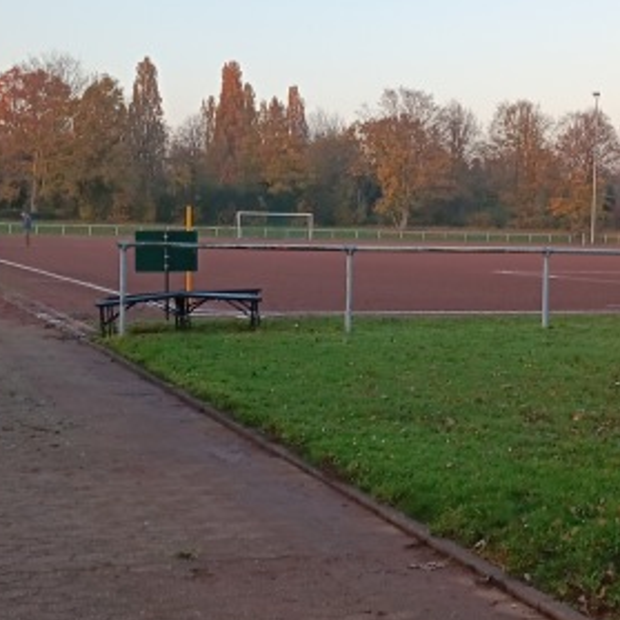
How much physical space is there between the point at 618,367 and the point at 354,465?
551cm

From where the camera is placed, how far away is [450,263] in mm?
49804

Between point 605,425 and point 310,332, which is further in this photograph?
point 310,332

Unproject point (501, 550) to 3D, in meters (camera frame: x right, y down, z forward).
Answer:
(0.89, 1.11, 6.23)

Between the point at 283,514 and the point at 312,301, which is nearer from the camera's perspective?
the point at 283,514

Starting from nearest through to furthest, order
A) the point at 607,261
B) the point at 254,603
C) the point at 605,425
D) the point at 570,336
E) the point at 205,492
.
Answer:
the point at 254,603 → the point at 205,492 → the point at 605,425 → the point at 570,336 → the point at 607,261

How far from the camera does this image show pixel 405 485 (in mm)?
7417

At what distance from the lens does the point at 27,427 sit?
9752mm

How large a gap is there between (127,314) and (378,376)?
7.32 metres

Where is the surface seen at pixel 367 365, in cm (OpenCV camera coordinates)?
(55, 53, 1278)

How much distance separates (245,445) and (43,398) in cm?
268

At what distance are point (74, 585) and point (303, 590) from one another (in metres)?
0.97

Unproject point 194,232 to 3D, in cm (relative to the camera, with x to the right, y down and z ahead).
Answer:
(-158, -107, 1818)

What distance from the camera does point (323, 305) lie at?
22.7 metres

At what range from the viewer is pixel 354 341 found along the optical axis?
15119 mm

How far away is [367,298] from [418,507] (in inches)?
717

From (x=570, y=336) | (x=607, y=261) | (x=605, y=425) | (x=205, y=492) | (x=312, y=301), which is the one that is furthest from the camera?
(x=607, y=261)

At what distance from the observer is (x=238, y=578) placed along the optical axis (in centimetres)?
589

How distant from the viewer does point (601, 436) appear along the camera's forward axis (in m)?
8.81

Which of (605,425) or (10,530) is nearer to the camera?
(10,530)

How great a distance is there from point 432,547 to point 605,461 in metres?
1.87

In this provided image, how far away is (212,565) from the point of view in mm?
6110

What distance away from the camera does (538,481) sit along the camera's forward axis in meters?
7.32
